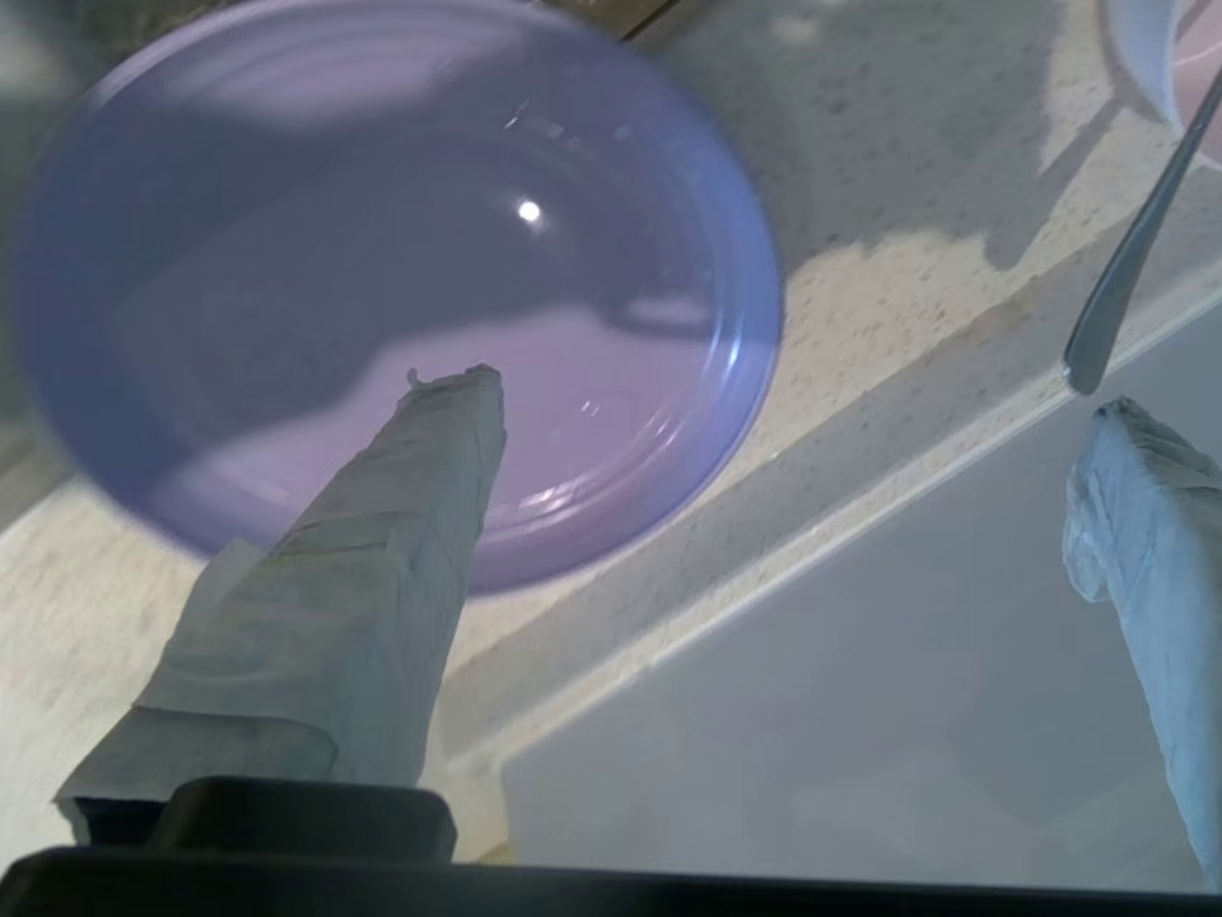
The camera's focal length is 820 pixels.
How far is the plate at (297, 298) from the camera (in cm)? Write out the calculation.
Physical size ≈ 20.6 cm
Edge pixels: (10, 298), (780, 298)
Size in pixels = 780 − 10 = 770 px
Depth = focal length × physical size ÷ size in pixels = 820 × 20.6 ÷ 770 = 21.9 cm
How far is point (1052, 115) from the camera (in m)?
0.275
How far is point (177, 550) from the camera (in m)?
0.258
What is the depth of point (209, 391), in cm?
24.1
